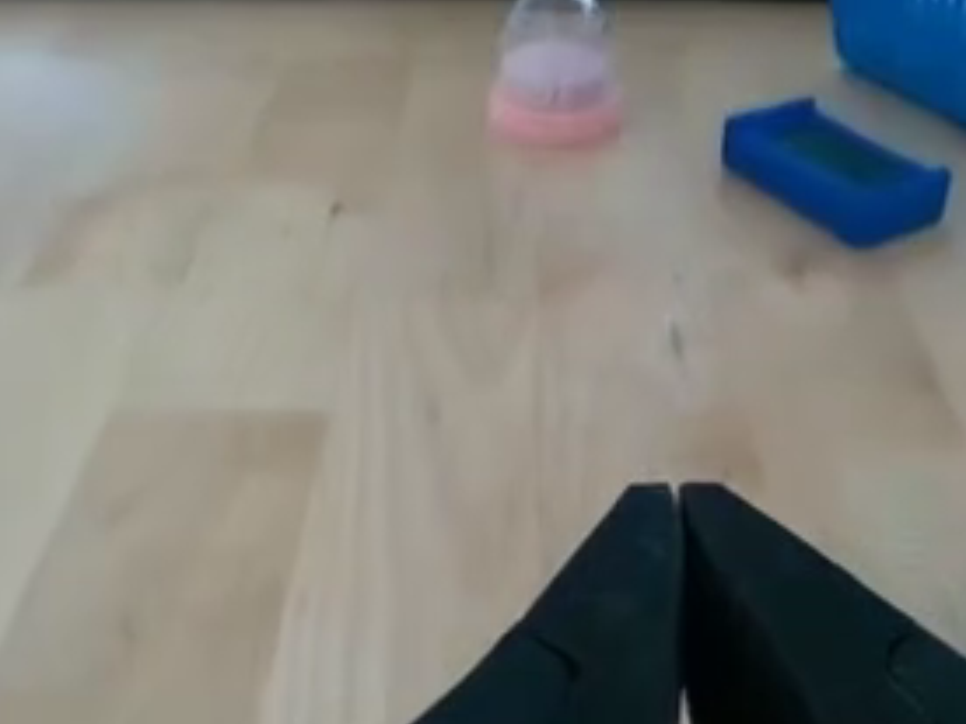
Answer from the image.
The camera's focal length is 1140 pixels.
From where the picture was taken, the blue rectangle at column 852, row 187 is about 31 centimeters away.
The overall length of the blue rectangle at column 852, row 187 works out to 7 centimeters.
